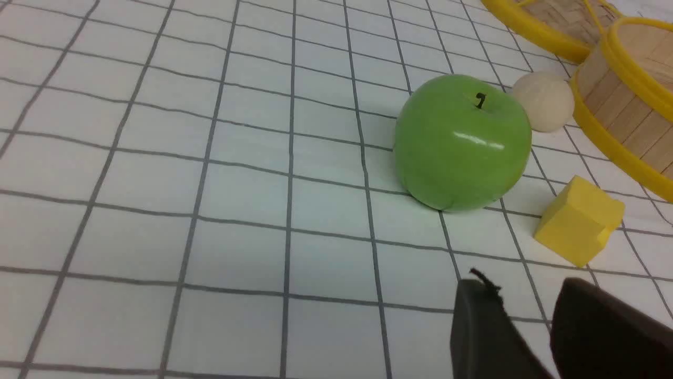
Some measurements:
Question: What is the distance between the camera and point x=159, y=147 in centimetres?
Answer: About 25.6 centimeters.

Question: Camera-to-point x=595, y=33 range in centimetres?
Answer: About 51.4 centimeters.

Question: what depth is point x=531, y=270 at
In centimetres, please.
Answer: About 27.8 centimeters.

